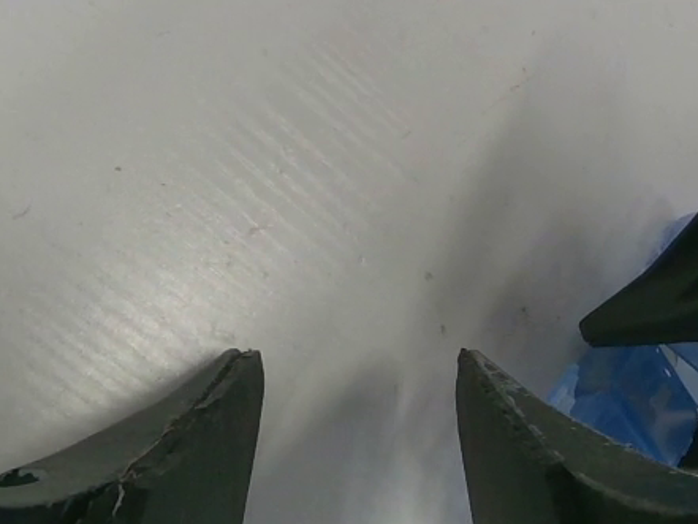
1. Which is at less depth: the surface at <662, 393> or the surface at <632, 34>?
The surface at <662, 393>
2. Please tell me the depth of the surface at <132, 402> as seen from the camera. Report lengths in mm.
138 mm
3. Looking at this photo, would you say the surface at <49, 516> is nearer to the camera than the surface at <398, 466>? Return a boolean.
True
